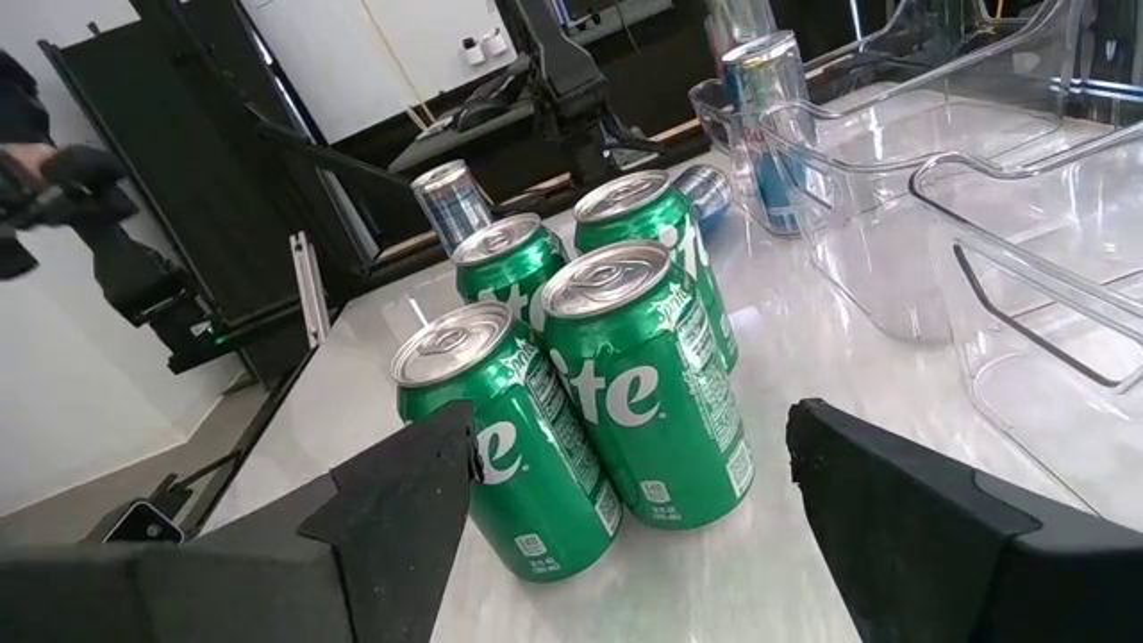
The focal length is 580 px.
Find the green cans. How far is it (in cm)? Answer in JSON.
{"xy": [624, 358], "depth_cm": 21.0}
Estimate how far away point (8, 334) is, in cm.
244.6
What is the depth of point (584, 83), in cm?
65.2
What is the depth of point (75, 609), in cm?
3.6
